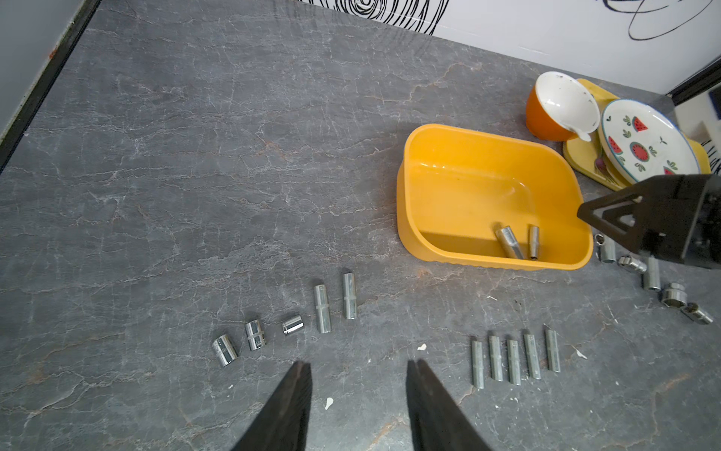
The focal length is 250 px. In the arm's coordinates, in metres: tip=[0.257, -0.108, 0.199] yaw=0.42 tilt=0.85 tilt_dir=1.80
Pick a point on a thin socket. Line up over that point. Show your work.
Thin socket: pixel (533, 242)
Where the gripper would land: (319, 344)
Offset right in the image ≈ 0.295 m
Offset up in the image ≈ 0.123 m
Image right, in the arm's axes = (cos(yaw), sin(yaw)) = (cos(0.42), sin(0.42)) = (0.913, 0.408)
Image up, in the arm's axes = (-sin(yaw), cos(yaw)) = (-0.408, 0.913)
Move = offset right × image right + offset up × image up = 0.295 × (0.913, 0.408) + 0.123 × (-0.408, 0.913) = (0.219, 0.233) m
Target = tip + move = (0.257, -0.108) + (0.219, 0.233) = (0.476, 0.125) m
Distance to move = √(0.219² + 0.233²) = 0.320 m
Already lined up (within 0.02 m)? 0.320 ≥ 0.02, so no
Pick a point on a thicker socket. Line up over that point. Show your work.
Thicker socket: pixel (509, 242)
Where the gripper would land: (319, 344)
Offset right in the image ≈ 0.249 m
Offset up in the image ≈ 0.118 m
Image right, in the arm's axes = (cos(yaw), sin(yaw)) = (cos(0.42), sin(0.42)) = (0.913, 0.408)
Image up, in the arm's axes = (-sin(yaw), cos(yaw)) = (-0.408, 0.913)
Move = offset right × image right + offset up × image up = 0.249 × (0.913, 0.408) + 0.118 × (-0.408, 0.913) = (0.179, 0.209) m
Target = tip + move = (0.257, -0.108) + (0.179, 0.209) = (0.436, 0.101) m
Distance to move = √(0.179² + 0.209²) = 0.275 m
Already lined up (within 0.02 m)? 0.275 ≥ 0.02, so no
